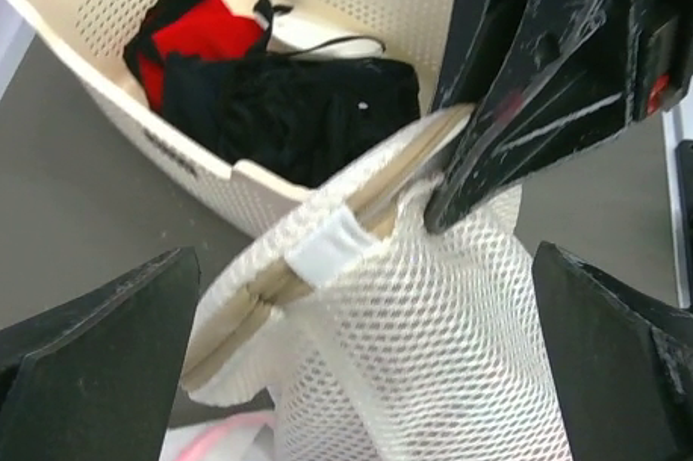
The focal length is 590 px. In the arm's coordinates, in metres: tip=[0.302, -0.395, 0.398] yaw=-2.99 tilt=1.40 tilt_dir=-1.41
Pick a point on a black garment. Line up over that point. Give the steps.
Black garment: pixel (301, 117)
Where the gripper would land: (369, 320)
Offset right in the image ≈ -0.068 m
Offset up in the image ≈ 0.253 m
Image right, in the arm's axes = (cos(yaw), sin(yaw)) = (cos(-2.99), sin(-2.99)) = (-0.989, -0.151)
Image up, in the arm's axes = (-sin(yaw), cos(yaw)) = (0.151, -0.989)
Move = offset right × image right + offset up × image up = -0.068 × (-0.989, -0.151) + 0.253 × (0.151, -0.989) = (0.105, -0.240) m
Goal = tip + move = (0.302, -0.395) + (0.105, -0.240) = (0.407, -0.635) m
Distance to move = √(0.105² + (-0.240)²) = 0.262 m
Lined up before the move (within 0.02 m)? 0.262 ≥ 0.02, so no
